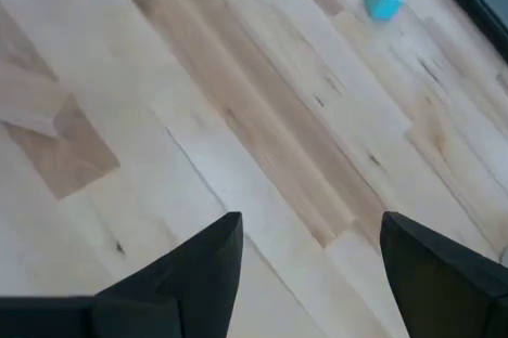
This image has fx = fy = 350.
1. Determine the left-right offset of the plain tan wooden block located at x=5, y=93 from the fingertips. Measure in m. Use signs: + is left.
+0.199
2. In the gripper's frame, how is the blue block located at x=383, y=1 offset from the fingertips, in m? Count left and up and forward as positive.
-0.106, +0.096, +0.347
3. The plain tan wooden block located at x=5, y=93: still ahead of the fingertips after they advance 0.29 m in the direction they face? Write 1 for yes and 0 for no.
0
